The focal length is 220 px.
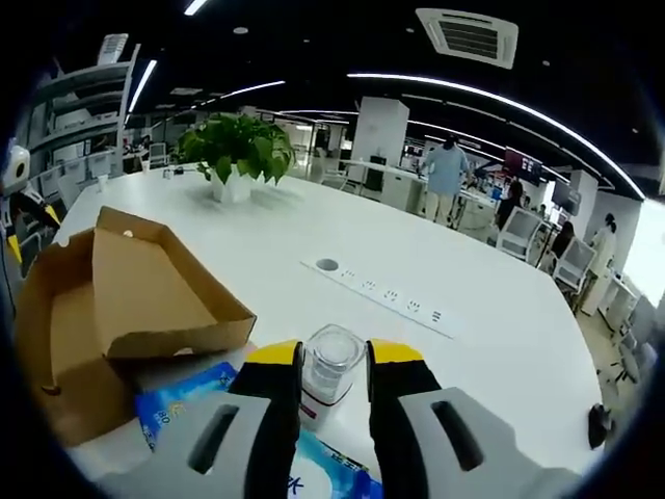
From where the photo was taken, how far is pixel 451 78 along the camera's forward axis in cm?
245.6

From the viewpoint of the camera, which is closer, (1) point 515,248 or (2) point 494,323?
(2) point 494,323

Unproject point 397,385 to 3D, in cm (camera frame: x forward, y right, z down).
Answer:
(6.5, 2.3, 5.0)

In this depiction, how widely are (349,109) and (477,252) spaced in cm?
581.5

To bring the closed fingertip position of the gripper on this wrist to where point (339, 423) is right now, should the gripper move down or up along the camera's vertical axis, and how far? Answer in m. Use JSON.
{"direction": "down", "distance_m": 0.108}

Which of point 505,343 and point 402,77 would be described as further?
point 402,77

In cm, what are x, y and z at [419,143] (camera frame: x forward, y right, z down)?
(549.9, 246.2, -292.2)

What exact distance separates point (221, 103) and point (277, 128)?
663.5cm

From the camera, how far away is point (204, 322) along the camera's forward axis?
0.21 metres

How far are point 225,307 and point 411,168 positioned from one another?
5641 mm

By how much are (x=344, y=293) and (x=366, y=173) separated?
4617mm

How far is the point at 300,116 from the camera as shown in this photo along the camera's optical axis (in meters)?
5.36

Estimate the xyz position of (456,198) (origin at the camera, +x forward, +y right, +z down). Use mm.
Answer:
(2343, 1505, -579)

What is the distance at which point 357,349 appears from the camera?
0.10m

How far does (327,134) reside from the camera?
5452 mm

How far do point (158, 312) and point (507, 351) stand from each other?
48.2 centimetres

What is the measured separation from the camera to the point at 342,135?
543.8 cm

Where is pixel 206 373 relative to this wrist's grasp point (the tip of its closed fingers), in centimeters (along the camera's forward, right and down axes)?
(0.6, -11.6, 5.0)

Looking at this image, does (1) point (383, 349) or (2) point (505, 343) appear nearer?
(1) point (383, 349)

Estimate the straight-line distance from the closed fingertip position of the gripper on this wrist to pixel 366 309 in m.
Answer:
0.19

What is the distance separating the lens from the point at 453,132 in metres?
4.85

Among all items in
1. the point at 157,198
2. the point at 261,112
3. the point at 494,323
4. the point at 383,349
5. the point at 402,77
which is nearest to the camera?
the point at 383,349

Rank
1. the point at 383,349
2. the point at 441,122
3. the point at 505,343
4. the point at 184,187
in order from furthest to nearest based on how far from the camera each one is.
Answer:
the point at 441,122
the point at 184,187
the point at 505,343
the point at 383,349

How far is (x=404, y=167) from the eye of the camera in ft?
16.46

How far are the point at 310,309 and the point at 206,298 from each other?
141 millimetres

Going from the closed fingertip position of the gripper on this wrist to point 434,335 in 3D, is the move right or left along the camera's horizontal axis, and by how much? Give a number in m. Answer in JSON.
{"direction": "right", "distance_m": 0.133}

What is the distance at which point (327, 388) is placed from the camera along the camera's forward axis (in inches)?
3.90
